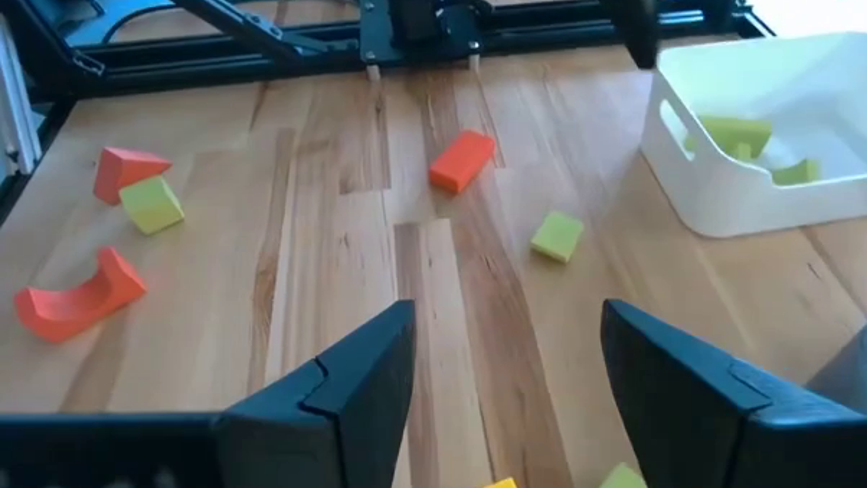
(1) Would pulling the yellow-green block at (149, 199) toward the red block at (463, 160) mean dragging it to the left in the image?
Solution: no
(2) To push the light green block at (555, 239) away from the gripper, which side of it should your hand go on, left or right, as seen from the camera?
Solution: left
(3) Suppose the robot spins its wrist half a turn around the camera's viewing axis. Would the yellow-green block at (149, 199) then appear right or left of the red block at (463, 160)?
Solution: right
